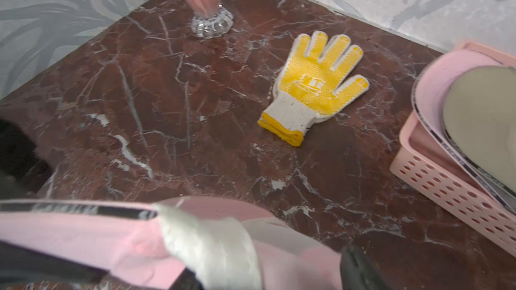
[request] distance camera the pink basket at 423,165
In centimetres, please. Number only.
[reply] 27.4
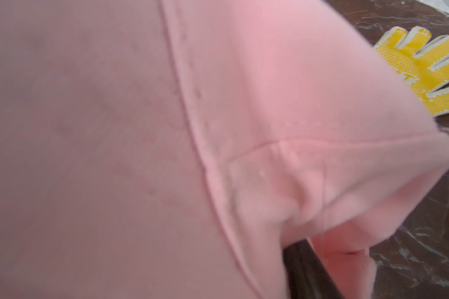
[request] distance camera the yellow glove at 431,64
In centimetres, please. Number only.
[reply] 31.2
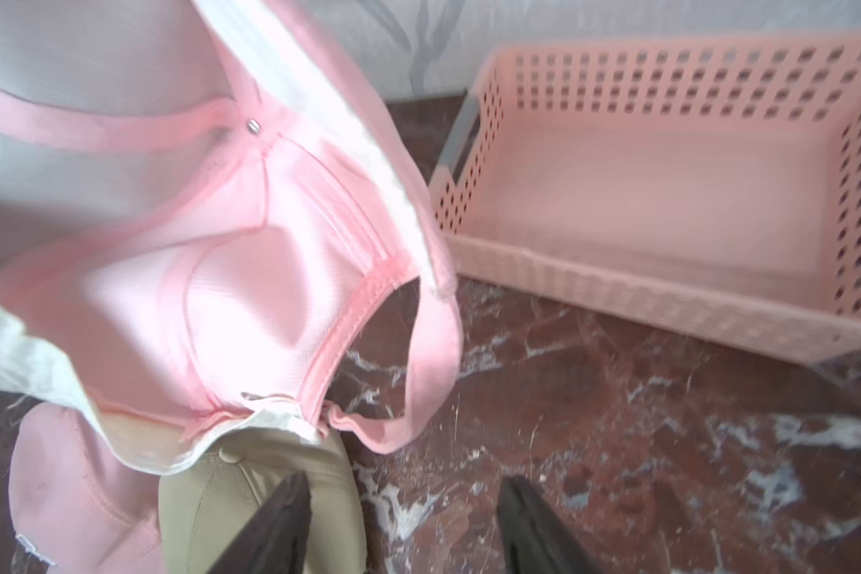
[request] distance camera the pink basket at 687,184
In centimetres, please. Number only.
[reply] 31.9
